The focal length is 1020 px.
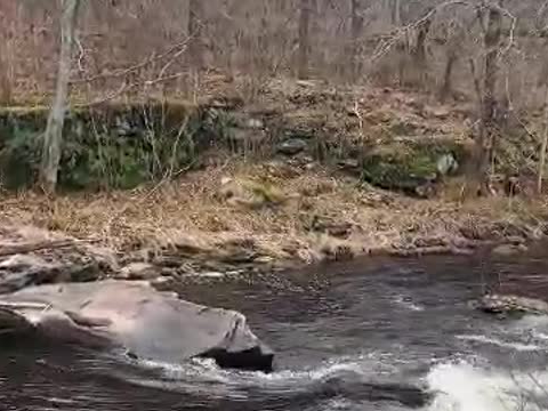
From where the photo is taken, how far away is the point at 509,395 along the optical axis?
10.2 m

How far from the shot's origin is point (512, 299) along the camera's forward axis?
14.6m

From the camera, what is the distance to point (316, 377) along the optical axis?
36.3 ft

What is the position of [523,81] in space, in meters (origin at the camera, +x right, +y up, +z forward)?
(6.84, 3.40, 28.02)

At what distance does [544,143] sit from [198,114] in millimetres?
8019

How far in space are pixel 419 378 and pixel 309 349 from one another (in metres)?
1.70

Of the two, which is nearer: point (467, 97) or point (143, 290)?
point (143, 290)

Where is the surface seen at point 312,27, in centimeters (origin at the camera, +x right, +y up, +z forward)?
(103, 478, 2750)

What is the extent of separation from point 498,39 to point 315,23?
6.43m

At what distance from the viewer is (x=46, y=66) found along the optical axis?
73.7ft

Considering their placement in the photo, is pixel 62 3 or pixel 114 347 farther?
pixel 62 3

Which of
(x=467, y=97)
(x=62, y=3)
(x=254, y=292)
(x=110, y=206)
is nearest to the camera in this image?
(x=254, y=292)

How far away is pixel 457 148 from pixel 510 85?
15.4 feet

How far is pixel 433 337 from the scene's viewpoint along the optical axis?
509 inches

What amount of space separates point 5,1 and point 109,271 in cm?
874

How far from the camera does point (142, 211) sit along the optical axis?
750 inches

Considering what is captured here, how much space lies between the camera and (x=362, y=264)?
18.0 m

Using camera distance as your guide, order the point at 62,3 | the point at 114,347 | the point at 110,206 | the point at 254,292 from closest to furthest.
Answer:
the point at 114,347 < the point at 254,292 < the point at 110,206 < the point at 62,3

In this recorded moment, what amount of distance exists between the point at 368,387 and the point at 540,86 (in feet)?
68.0

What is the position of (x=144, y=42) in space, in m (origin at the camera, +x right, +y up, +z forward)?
(-2.93, 3.68, 23.07)

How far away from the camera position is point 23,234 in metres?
16.9

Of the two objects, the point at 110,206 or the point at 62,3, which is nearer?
the point at 110,206

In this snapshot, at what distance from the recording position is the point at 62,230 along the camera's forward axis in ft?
58.1
